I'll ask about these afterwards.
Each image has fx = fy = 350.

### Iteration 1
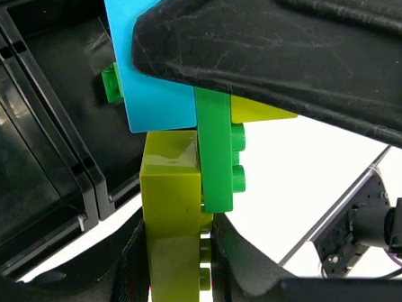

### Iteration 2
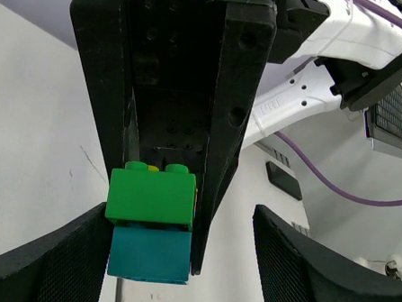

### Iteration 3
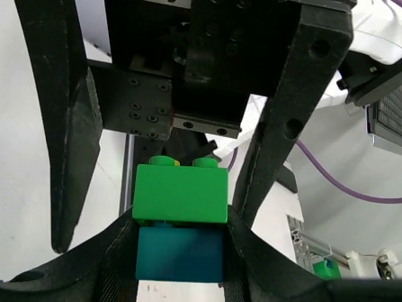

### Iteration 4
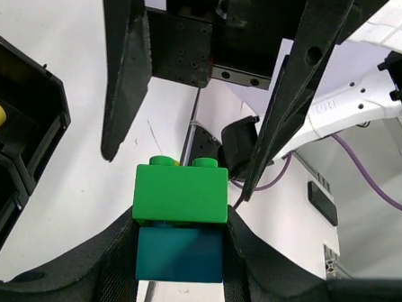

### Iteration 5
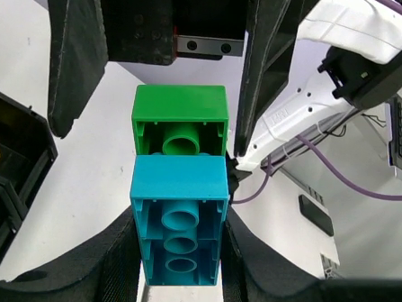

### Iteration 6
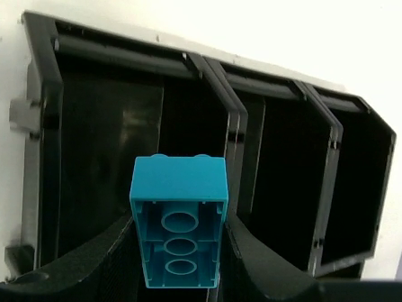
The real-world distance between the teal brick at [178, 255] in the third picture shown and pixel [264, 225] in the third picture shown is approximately 72.6 centimetres.
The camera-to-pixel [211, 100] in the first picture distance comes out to 9.5 centimetres.
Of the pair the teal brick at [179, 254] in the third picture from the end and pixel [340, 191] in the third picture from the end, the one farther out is pixel [340, 191] in the third picture from the end.
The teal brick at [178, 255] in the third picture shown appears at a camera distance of 11.4 centimetres.
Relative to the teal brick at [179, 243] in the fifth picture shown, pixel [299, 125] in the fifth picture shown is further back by 38.4 centimetres.
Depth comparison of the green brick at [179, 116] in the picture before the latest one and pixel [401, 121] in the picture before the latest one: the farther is pixel [401, 121] in the picture before the latest one.
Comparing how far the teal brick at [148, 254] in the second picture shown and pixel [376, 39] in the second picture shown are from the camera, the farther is pixel [376, 39] in the second picture shown.
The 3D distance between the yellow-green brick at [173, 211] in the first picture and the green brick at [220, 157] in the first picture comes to 2.5 centimetres.
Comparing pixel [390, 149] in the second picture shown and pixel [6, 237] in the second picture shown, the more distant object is pixel [390, 149] in the second picture shown.
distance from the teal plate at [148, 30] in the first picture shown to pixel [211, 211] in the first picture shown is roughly 6.3 centimetres
